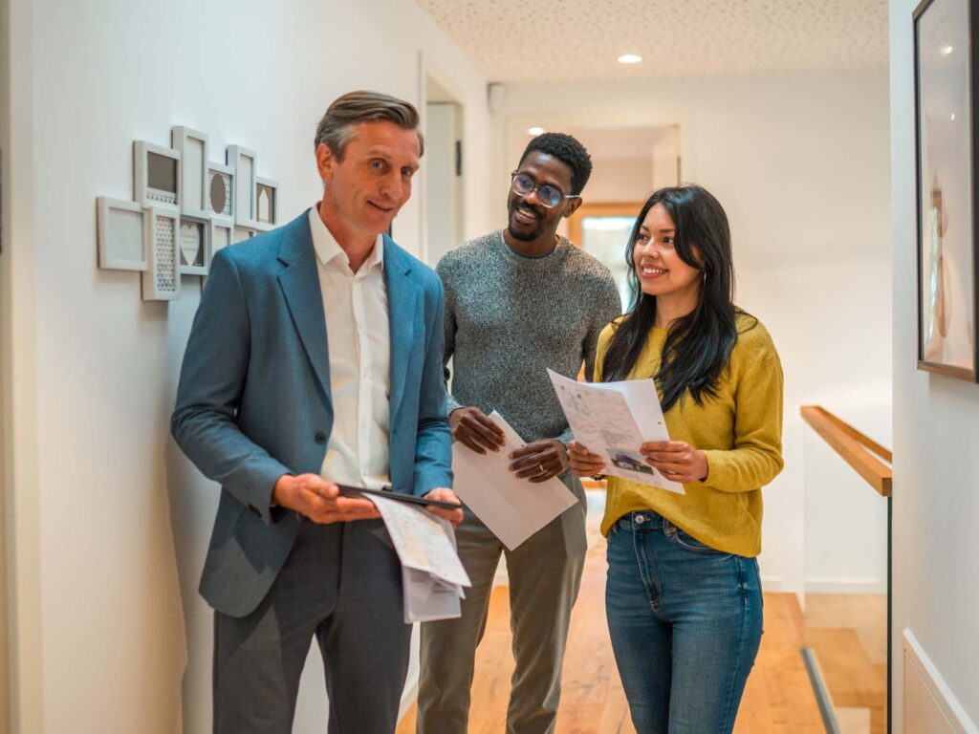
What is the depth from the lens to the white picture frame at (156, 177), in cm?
173.9
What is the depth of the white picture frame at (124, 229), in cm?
162.9
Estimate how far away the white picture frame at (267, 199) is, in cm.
227.1
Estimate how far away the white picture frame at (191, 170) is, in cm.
186.0
